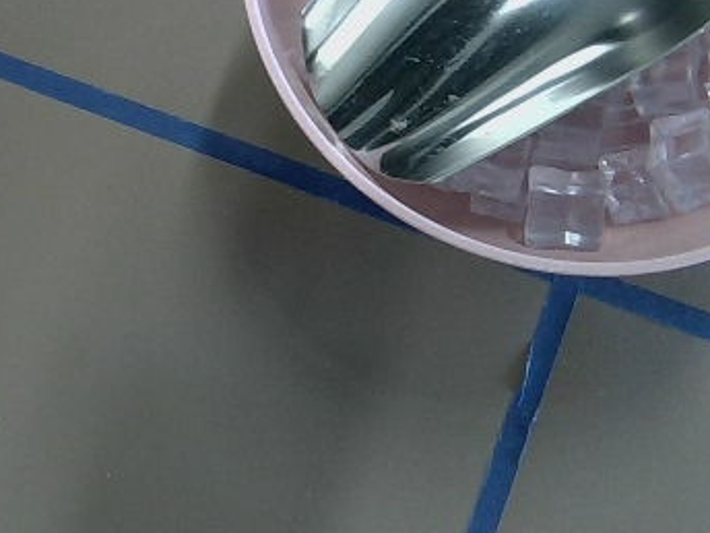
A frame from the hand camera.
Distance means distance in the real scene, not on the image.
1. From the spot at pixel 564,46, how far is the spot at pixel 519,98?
2.1 cm or so.
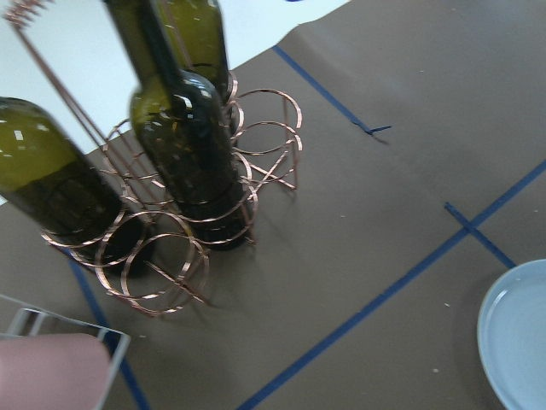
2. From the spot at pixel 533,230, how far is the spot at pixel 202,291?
39.1 cm or so.
